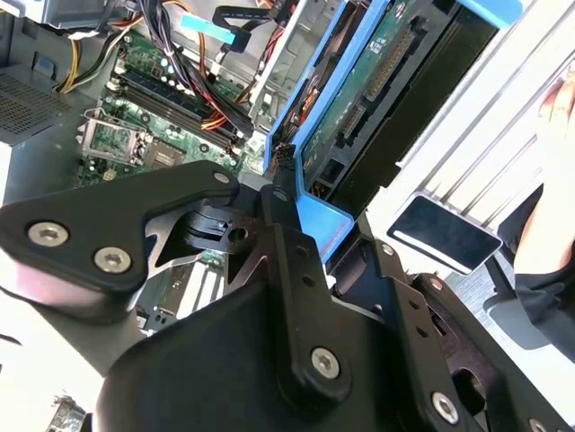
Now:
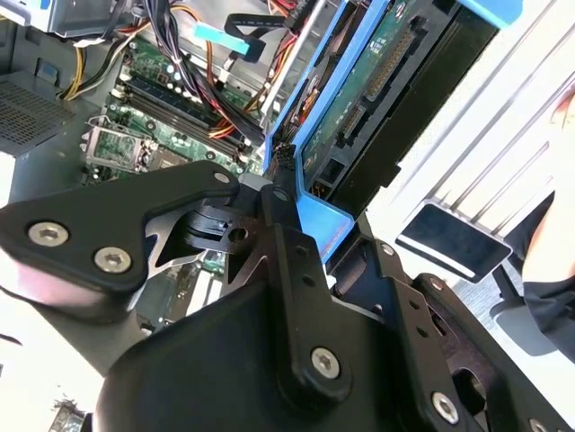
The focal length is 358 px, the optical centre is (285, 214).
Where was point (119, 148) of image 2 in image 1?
[115, 140]
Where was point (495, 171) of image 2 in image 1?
[484, 164]
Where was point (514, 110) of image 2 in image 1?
[502, 103]
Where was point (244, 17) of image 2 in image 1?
[233, 10]
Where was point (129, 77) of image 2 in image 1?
[124, 70]
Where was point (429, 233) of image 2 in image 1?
[420, 226]
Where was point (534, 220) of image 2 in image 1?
[524, 213]
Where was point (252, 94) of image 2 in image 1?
[244, 87]
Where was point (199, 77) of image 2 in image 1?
[191, 70]
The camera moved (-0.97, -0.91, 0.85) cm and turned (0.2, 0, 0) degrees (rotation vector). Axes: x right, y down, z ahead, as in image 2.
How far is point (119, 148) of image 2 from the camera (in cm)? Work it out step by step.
Same point in image 1: (115, 140)
Lens distortion: small
Corrected for the turn = (115, 140) rotated by (-0.2, 0, 0) degrees = (115, 141)
Parallax in y = 141 - 148 = -7 px, too small to triangulate
Estimated depth ~ 42.3 cm
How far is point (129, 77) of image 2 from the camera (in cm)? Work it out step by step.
Same point in image 1: (124, 70)
Lens distortion: small
Corrected for the turn = (124, 70) rotated by (-0.2, 0, 0) degrees = (124, 71)
Parallax in y = 71 - 77 = -6 px, too small to triangulate
Estimated depth ~ 37.1 cm
